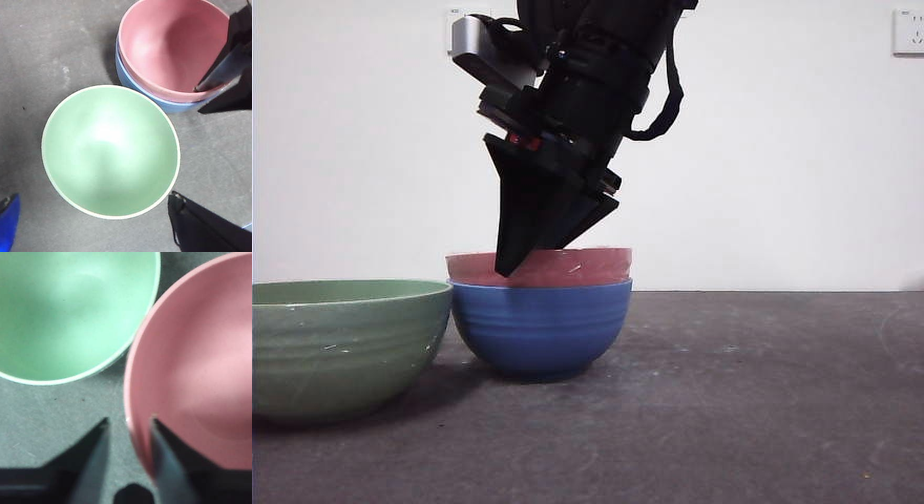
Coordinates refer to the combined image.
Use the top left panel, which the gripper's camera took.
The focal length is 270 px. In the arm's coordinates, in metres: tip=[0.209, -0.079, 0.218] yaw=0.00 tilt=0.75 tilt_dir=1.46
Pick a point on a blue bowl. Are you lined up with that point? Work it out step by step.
Blue bowl: pixel (181, 108)
Going straight down, the gripper lands at: (76, 235)
Gap right in the image: about 0.123 m
Gap up in the image: about 0.145 m
Image right, in the arm's axes = (cos(yaw), sin(yaw)) = (cos(0.00), sin(0.00)) = (1.000, 0.000)
Image up, in the arm's axes = (-sin(yaw), cos(yaw)) = (0.000, 1.000)
Move = gap right * image right + gap up * image up = 0.123 * (1.000, 0.000) + 0.145 * (0.000, 1.000) = (0.123, 0.145) m
Goal = tip + move = (0.209, -0.079) + (0.123, 0.145) = (0.332, 0.066) m
Length of the move = sqrt(0.123^2 + 0.145^2) = 0.190 m
Lined up (within 0.02 m)? 0.190 >= 0.02, so no
